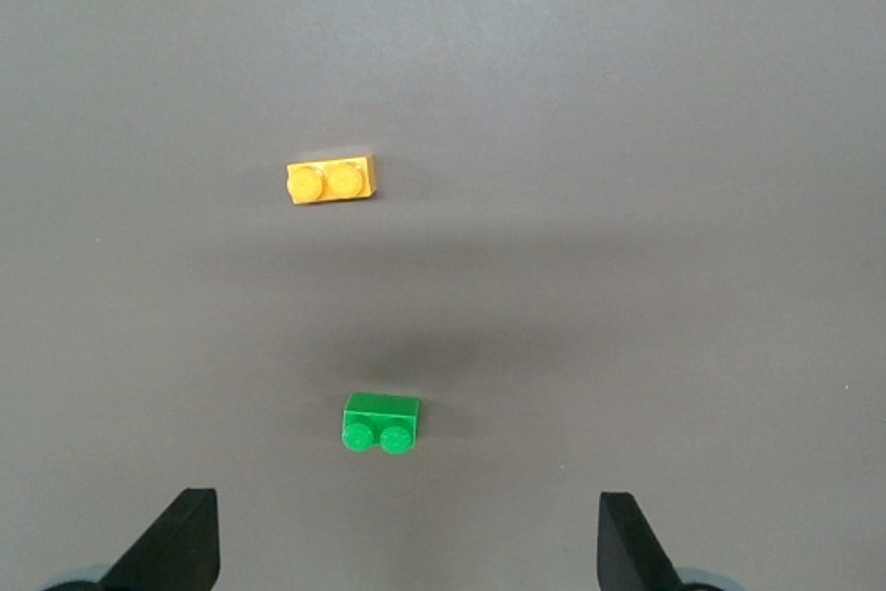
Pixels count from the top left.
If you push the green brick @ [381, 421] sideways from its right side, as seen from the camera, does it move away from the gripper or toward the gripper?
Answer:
away from the gripper
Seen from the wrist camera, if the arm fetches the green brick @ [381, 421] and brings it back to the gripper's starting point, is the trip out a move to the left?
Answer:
yes
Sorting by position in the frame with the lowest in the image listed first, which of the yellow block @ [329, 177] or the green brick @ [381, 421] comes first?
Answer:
the green brick
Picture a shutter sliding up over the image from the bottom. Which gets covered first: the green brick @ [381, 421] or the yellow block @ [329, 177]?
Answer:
the green brick
